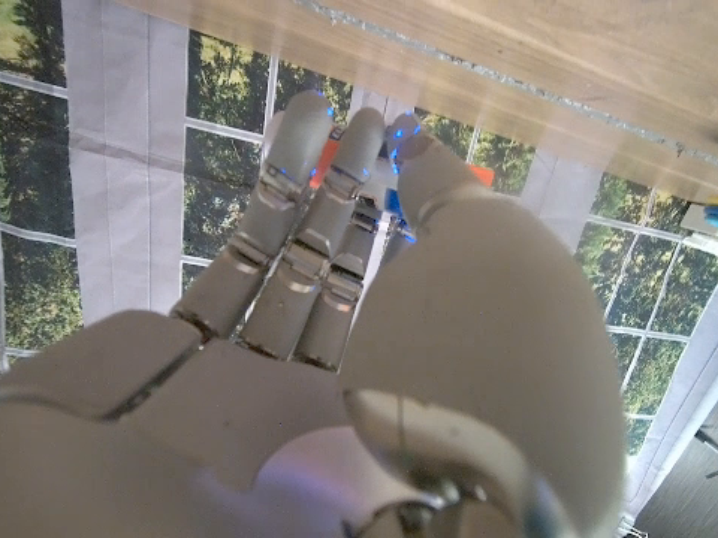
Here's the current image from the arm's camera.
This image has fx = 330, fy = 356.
The spot at [45, 181] sits 516 mm from the camera.
The spot at [30, 76] sits 477 mm from the camera.
The spot at [651, 115] sits 276 mm from the camera.
